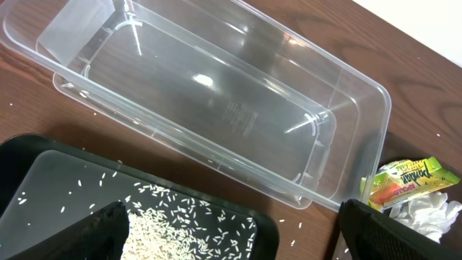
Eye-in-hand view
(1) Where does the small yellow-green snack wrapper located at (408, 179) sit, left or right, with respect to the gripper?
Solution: right
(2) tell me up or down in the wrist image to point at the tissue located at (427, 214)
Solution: down
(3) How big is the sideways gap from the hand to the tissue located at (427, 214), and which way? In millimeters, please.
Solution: right by 250
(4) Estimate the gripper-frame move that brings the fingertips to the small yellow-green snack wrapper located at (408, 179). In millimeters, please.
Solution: right by 243, down by 129, forward by 188
